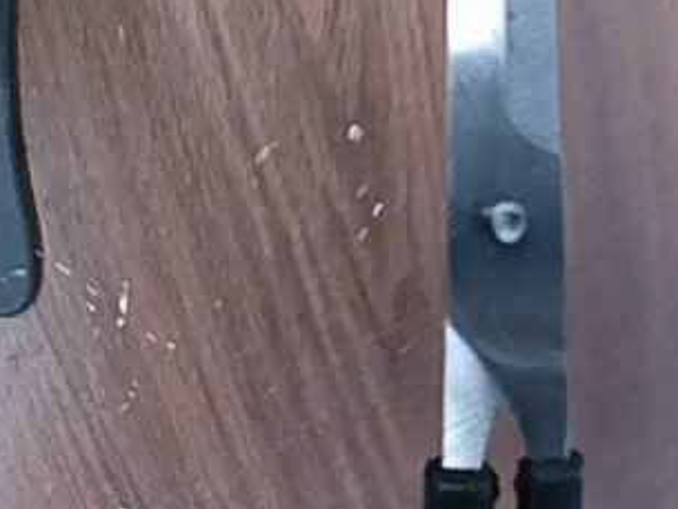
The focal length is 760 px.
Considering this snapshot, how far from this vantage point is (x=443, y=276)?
21.6 centimetres

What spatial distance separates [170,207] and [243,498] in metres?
0.08

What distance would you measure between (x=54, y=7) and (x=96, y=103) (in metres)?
0.03

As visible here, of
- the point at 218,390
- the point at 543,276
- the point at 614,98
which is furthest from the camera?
the point at 614,98

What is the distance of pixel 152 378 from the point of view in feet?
0.65

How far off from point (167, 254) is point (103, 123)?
0.04 meters

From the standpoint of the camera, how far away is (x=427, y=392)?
22.1 cm

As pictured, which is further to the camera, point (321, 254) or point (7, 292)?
point (321, 254)

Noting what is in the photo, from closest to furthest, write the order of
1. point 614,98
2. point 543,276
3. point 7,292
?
point 543,276 < point 7,292 < point 614,98

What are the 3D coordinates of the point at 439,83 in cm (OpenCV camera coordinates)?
(2.7, -4.8, 20.7)

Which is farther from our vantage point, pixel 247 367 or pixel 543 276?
pixel 247 367

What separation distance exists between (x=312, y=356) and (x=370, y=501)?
0.05 metres

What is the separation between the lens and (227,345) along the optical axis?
20.1cm

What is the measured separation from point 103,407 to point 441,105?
12.4cm

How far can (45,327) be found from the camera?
0.19 meters

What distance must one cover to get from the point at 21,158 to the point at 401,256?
10.6cm

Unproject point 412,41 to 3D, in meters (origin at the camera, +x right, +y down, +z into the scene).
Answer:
(0.019, -0.059, 0.203)

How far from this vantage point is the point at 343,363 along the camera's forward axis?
0.21m

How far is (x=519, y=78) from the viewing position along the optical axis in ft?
0.26

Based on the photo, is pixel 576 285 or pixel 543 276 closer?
pixel 543 276

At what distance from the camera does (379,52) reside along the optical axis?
0.20 metres

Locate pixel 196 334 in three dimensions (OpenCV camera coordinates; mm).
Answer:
(-38, 21, 199)

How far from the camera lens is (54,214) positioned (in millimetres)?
183
